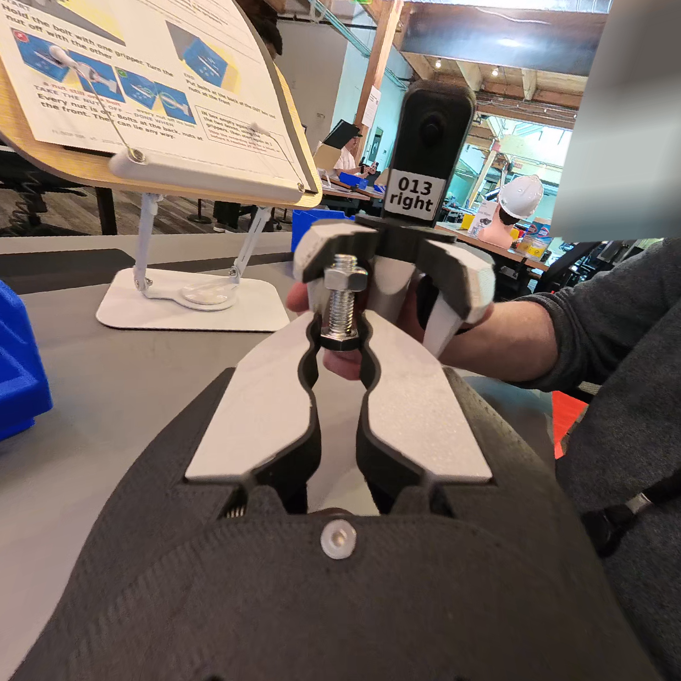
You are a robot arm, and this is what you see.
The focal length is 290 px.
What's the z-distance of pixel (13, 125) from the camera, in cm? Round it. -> 20cm
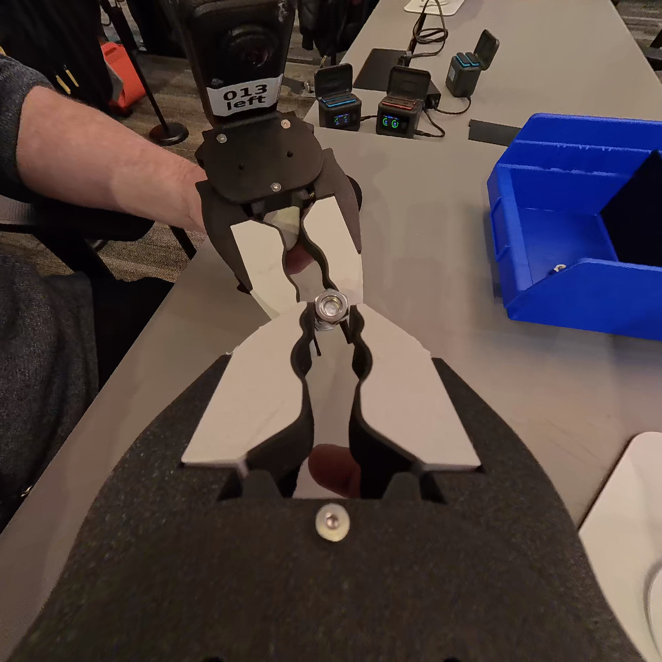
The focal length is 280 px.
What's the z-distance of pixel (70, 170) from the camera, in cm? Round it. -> 27cm
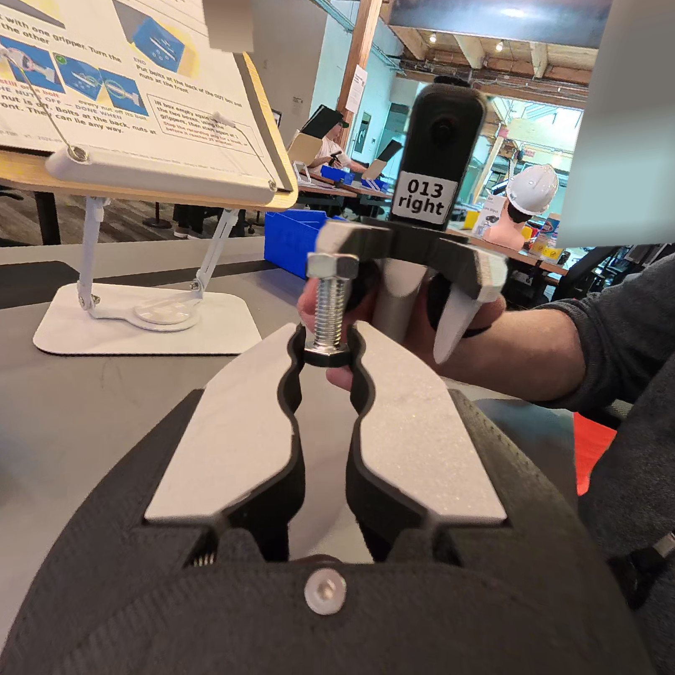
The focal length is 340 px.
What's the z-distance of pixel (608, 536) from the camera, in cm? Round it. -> 26cm
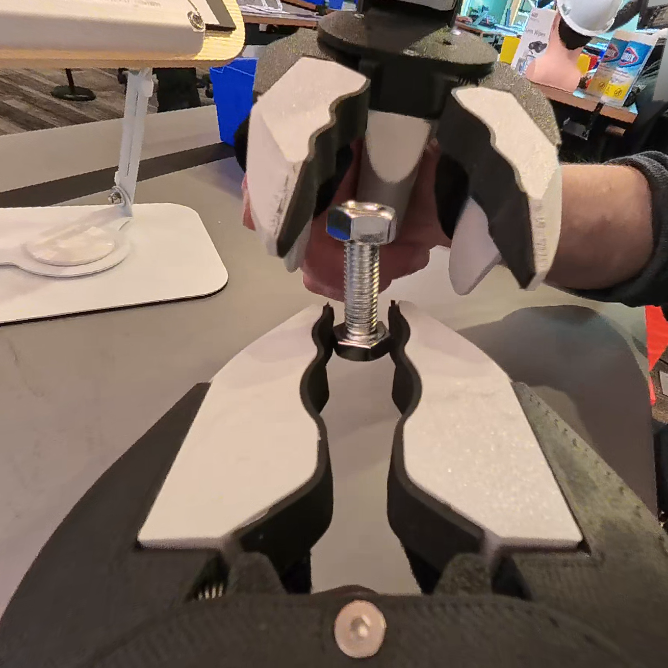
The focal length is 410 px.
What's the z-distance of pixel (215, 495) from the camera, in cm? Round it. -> 7cm
